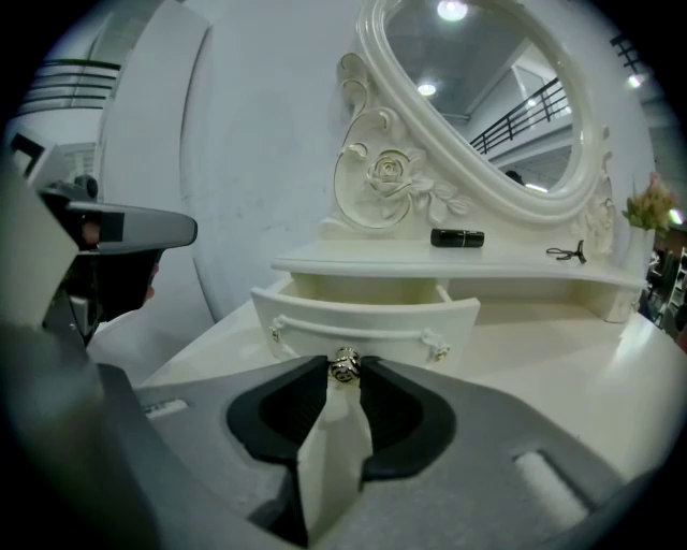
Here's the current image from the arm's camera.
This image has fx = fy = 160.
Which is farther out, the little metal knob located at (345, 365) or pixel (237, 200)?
Pixel (237, 200).
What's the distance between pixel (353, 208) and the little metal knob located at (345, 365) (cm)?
21.4 cm.
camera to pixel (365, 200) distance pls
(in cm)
23.4 cm.
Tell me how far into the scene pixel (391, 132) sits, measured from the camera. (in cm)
18.5 cm.
